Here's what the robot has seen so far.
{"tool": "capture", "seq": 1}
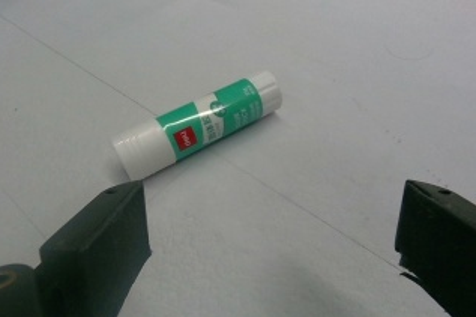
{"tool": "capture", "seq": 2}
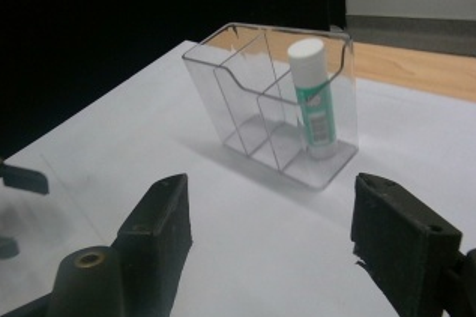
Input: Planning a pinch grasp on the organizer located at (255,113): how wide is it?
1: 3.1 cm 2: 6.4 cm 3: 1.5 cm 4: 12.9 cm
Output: 4
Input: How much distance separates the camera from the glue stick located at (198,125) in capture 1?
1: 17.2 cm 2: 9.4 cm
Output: 1
